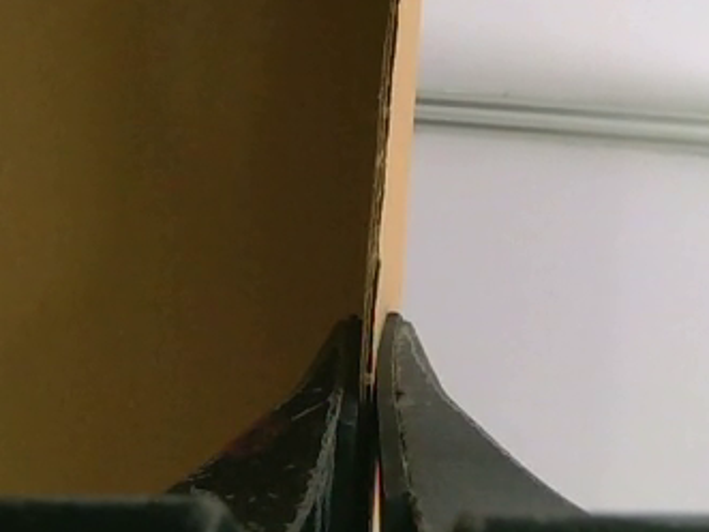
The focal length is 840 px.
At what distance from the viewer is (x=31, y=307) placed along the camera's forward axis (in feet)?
0.603

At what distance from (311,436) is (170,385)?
9.5 cm

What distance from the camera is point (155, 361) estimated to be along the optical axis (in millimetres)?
182

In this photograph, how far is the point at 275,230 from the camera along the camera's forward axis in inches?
7.24

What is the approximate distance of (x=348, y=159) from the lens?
184mm

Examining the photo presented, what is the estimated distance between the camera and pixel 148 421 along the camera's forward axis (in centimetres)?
18.0

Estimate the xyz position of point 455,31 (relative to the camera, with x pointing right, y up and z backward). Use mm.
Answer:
(93, 217, -763)

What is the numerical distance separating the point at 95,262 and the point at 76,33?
5.4cm

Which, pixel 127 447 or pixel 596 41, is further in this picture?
pixel 596 41

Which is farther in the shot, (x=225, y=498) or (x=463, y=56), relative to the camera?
(x=463, y=56)

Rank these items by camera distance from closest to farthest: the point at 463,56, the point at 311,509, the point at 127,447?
1. the point at 311,509
2. the point at 127,447
3. the point at 463,56

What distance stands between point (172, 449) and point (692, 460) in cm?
54.3

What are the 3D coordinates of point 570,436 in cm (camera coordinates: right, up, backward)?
(16.6, -13.0, -64.5)

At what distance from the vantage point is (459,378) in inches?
26.89

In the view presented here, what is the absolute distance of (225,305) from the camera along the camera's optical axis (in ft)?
0.599

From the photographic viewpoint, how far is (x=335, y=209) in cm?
18.3

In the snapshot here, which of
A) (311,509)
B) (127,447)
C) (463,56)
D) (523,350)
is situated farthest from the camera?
(463,56)

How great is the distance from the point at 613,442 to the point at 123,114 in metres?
0.540

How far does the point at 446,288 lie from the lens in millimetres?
733

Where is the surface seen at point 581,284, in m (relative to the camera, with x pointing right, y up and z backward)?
(0.197, -0.015, -0.721)

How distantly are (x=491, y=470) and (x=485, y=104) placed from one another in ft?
2.534

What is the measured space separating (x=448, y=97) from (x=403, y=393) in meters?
0.756

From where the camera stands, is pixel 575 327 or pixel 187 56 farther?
pixel 575 327
